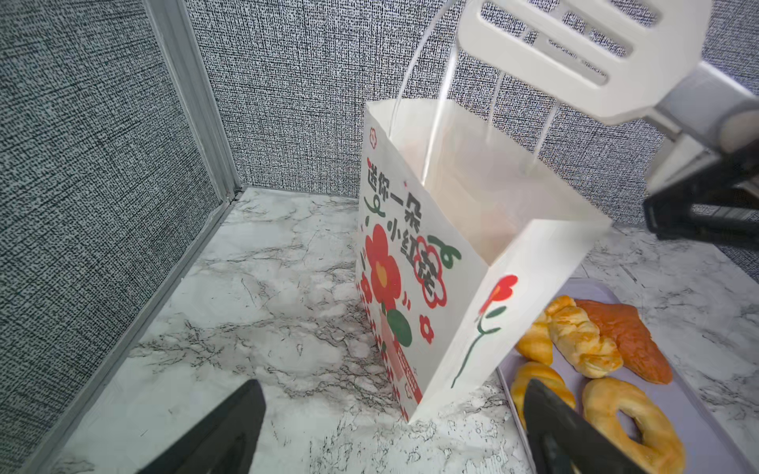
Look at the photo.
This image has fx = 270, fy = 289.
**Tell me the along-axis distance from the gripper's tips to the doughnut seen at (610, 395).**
In the pointing direction, the distance still to close between the jaws and the doughnut seen at (610, 395) is 6 inches.

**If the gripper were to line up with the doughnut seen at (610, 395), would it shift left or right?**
The side of the gripper that the doughnut seen at (610, 395) is on is the right.

